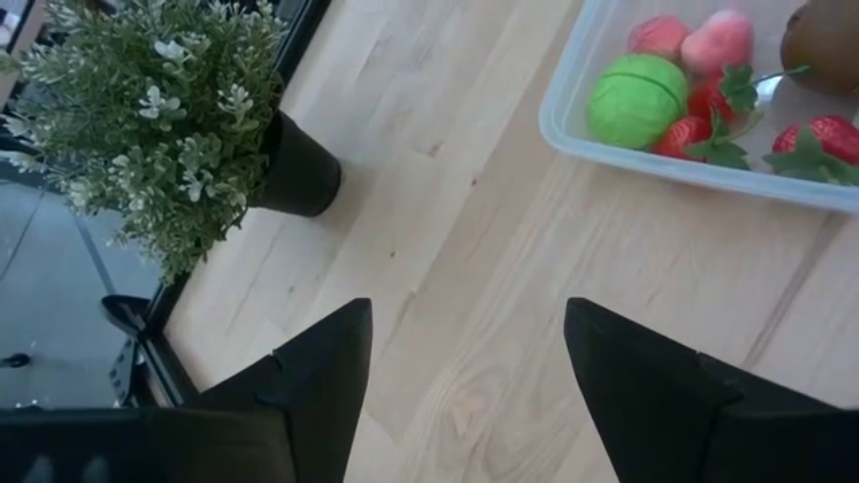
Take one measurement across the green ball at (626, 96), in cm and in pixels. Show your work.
True size ≈ 4.5 cm
Edge pixels: (597, 79), (672, 123)
Apparent size = √((672 − 597)² + (123 − 79)²) = 87 px
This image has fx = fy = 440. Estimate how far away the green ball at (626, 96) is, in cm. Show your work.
Distance = focal length × true size / apparent size = 440 × 4.5 / 87 = 22.8 cm
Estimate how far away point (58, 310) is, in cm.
287.6
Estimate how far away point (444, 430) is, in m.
0.278
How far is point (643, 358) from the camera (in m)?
0.073
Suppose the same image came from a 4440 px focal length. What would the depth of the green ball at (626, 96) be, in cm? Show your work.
Distance = focal length × true size / apparent size = 4440 × 4.5 / 87 = 229.7 cm
